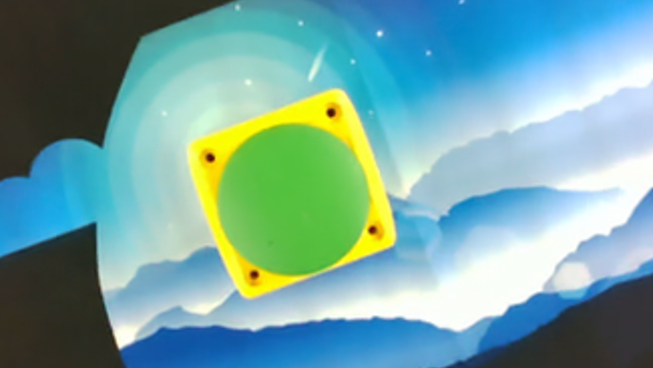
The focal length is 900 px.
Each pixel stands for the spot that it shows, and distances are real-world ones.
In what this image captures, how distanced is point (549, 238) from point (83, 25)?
0.24m

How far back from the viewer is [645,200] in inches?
17.56

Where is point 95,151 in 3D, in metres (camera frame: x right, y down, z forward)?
(-0.109, -0.015, 0.427)

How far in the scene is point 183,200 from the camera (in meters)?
0.43

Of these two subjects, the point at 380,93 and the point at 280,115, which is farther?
the point at 380,93

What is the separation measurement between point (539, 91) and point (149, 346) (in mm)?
225

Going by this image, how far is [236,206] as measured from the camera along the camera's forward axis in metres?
0.35

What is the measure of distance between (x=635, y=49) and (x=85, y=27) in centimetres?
26.0

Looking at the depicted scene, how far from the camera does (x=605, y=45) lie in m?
0.44

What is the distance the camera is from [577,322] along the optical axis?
0.45 m

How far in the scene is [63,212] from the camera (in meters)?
0.43

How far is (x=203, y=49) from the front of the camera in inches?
16.75

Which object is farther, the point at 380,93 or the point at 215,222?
the point at 380,93

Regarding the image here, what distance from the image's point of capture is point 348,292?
17.39 inches

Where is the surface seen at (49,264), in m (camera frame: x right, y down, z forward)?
(-0.133, 0.038, 0.431)

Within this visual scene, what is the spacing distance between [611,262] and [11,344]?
0.29m

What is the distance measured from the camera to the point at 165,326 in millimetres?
438

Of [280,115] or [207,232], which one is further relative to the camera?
[207,232]

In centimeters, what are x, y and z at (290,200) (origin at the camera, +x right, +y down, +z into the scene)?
(-1.4, 0.6, 35.4)

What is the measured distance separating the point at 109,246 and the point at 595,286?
0.780 ft

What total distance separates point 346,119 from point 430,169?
8.5cm
